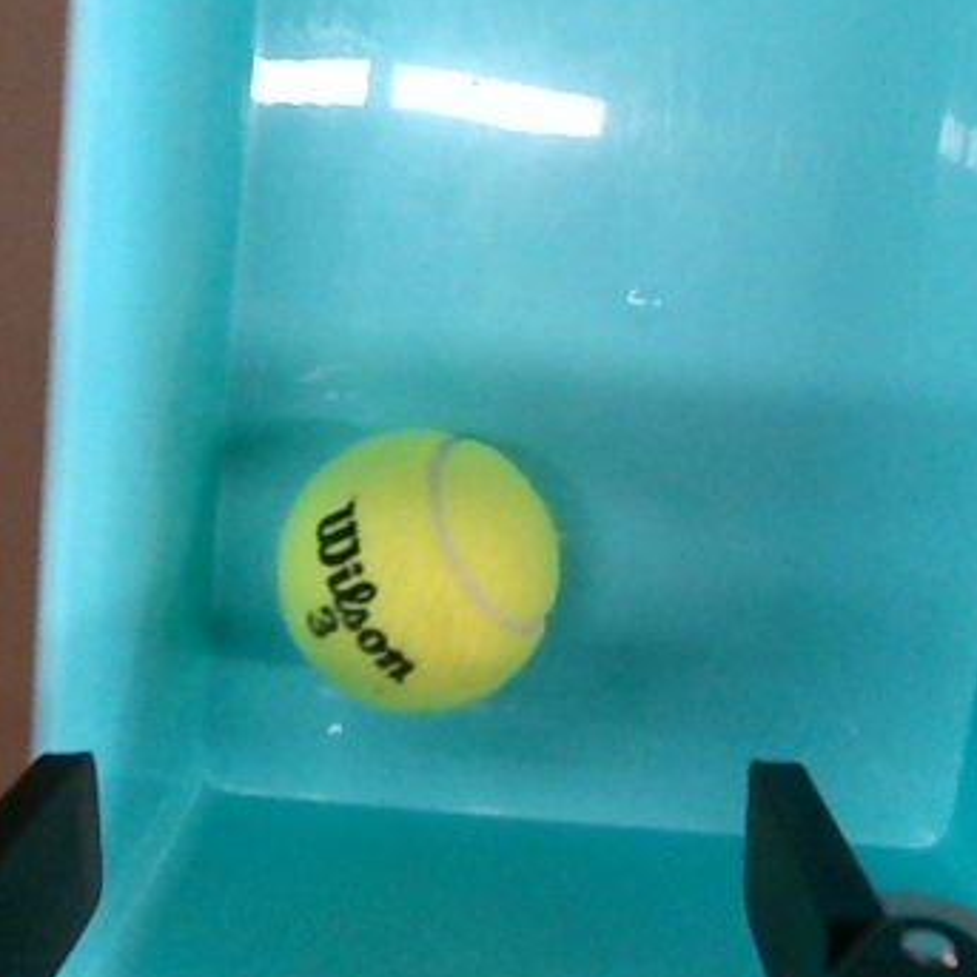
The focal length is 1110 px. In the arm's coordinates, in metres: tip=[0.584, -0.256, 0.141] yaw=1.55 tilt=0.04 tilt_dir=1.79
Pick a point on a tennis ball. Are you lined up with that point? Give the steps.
Tennis ball: at (420, 568)
Spot straight below the gripper: (438, 630)
Error right in the picture ≈ -0.004 m
Error up in the picture ≈ 0.013 m
Picture right, in the arm's axes = (cos(yaw), sin(yaw)) = (cos(1.55), sin(1.55)) = (0.021, 1.000)
Picture up, in the arm's axes = (-sin(yaw), cos(yaw)) = (-1.000, 0.021)
Move = error right × picture right + error up × picture up = -0.004 × (0.021, 1.000) + 0.013 × (-1.000, 0.021) = (-0.013, -0.004) m
Goal = tip + move = (0.584, -0.256) + (-0.013, -0.004) = (0.571, -0.260) m
Length of the move = √((-0.013)² + (-0.004)²) = 0.014 m
Lined up (within 0.02 m)? 0.014 < 0.02, so yes
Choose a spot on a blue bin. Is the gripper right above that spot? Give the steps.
Blue bin: at (824, 123)
Spot straight below the gripper: (438, 630)
Error right in the picture ≈ 0.102 m
Error up in the picture ≈ 0.113 m
Picture right, in the arm's axes = (cos(yaw), sin(yaw)) = (cos(1.55), sin(1.55)) = (0.021, 1.000)
Picture up, in the arm's axes = (-sin(yaw), cos(yaw)) = (-1.000, 0.021)
Move = error right × picture right + error up × picture up = 0.102 × (0.021, 1.000) + 0.113 × (-1.000, 0.021) = (-0.111, 0.104) m
Goal = tip + move = (0.584, -0.256) + (-0.111, 0.104) = (0.473, -0.152) m
Length of the move = √((-0.111)² + 0.104²) = 0.152 m
Lined up (within 0.02 m)? 0.152 ≥ 0.02, so no
